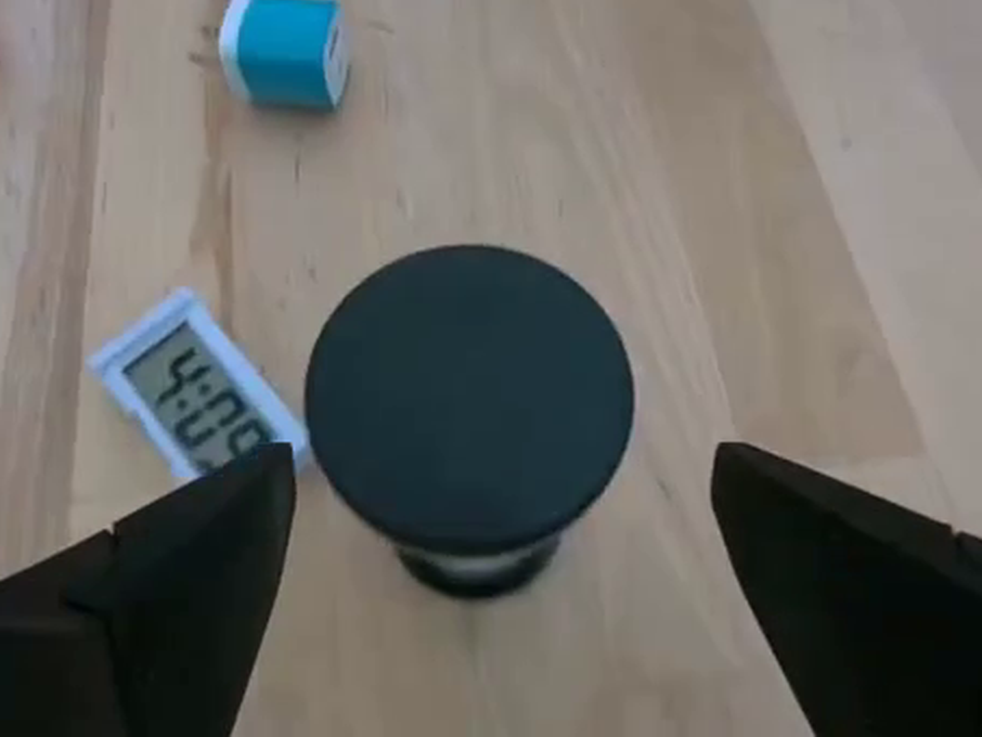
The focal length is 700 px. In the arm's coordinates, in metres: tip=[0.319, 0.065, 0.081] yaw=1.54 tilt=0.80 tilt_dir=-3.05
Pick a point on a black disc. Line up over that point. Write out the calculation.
Black disc: pixel (467, 376)
Where the gripper would land: (502, 468)
Offset right in the picture ~ -0.005 m
Offset up in the picture ~ 0.014 m
Picture right, in the arm's axes = (cos(yaw), sin(yaw)) = (cos(1.54), sin(1.54)) = (0.031, 1.000)
Picture up, in the arm's axes = (-sin(yaw), cos(yaw)) = (-1.000, 0.031)
Move = offset right * picture right + offset up * picture up = -0.005 * (0.031, 1.000) + 0.014 * (-1.000, 0.031) = (-0.014, -0.005) m
New position = tip + move = (0.319, 0.065) + (-0.014, -0.005) = (0.305, 0.060) m
Distance to move = sqrt((-0.014)**2 + (-0.005)**2) = 0.015 m
Lined up to begin with (within 0.02 m)? 0.015 < 0.02, so yes
